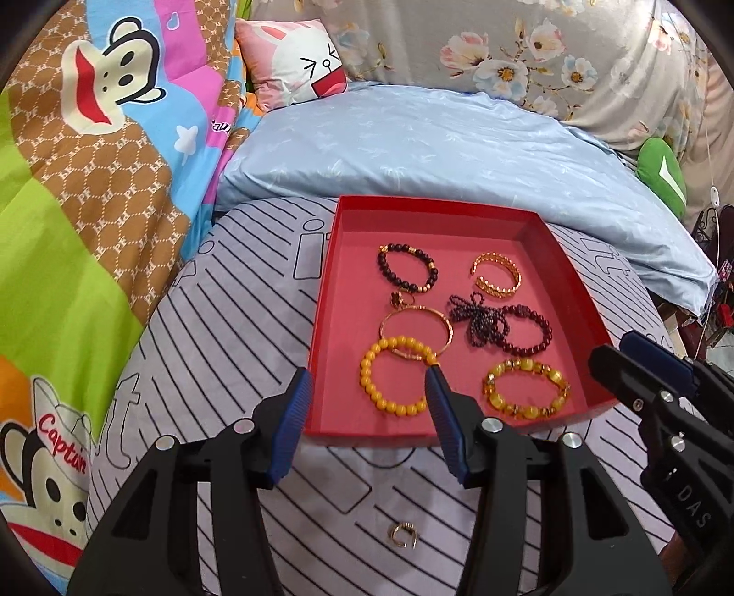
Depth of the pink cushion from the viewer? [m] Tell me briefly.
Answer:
I'd say 0.576 m.
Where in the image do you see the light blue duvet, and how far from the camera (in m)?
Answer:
<413, 147>, 0.430 m
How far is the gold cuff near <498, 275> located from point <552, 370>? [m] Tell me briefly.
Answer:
approx 0.121 m
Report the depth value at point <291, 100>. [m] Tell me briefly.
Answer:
That's 0.654 m.
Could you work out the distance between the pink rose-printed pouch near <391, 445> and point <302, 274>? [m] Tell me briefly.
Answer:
This photo doesn't show any pink rose-printed pouch.
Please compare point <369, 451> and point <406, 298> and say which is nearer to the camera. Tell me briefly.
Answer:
Pretty sure it's point <369, 451>.
